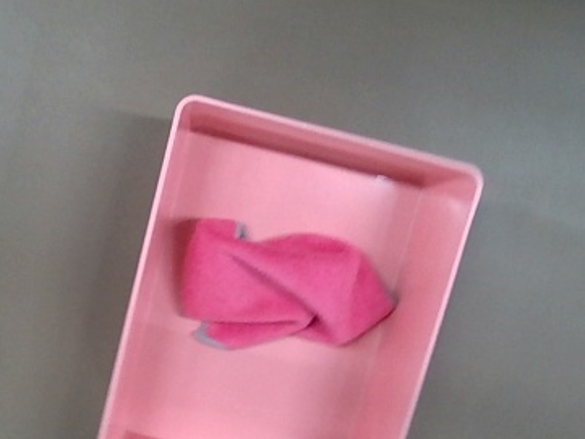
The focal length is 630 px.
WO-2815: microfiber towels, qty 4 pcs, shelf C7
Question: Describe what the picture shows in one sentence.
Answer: A crumpled bright pink cloth with grey edges lies in a light pink rectangular bin on a plain grey surface.

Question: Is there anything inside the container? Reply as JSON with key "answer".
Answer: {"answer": "yes"}

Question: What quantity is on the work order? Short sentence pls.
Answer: The work order lists 4 pcs.

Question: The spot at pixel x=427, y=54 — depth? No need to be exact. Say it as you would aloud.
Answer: twenty-three inches

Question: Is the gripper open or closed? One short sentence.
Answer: The gripper isn't visible in this photo, so I can't tell.

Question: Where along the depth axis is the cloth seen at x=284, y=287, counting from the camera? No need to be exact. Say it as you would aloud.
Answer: twenty-one inches

